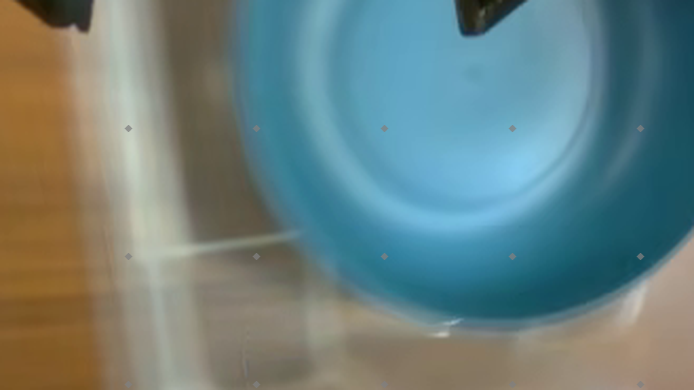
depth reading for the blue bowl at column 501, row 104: 330 millimetres
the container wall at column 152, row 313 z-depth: 297 millimetres
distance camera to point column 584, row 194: 324 millimetres
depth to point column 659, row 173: 311 millimetres
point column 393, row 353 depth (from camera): 335 millimetres
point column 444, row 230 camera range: 311 millimetres
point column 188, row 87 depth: 293 millimetres
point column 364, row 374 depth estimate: 331 millimetres
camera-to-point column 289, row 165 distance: 267 millimetres
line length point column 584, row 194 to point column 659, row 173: 30 millimetres
